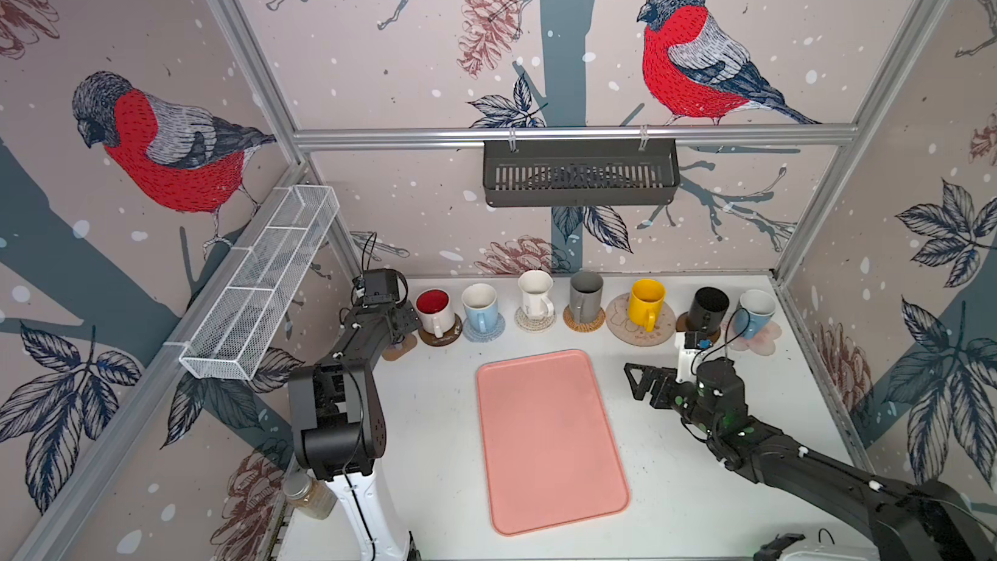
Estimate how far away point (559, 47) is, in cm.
85.3
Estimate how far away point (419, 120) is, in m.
0.952
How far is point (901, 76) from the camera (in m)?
0.841
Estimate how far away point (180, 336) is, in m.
0.647
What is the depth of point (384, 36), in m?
0.823
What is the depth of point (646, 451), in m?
0.915
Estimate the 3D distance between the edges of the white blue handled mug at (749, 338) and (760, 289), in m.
0.129
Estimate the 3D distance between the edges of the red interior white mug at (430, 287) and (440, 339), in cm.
13.2
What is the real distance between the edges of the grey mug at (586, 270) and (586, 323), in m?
0.130
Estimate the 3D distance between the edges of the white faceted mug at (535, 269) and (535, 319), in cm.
12.2
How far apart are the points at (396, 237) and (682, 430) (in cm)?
86.0
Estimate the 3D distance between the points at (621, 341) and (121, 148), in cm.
95.4
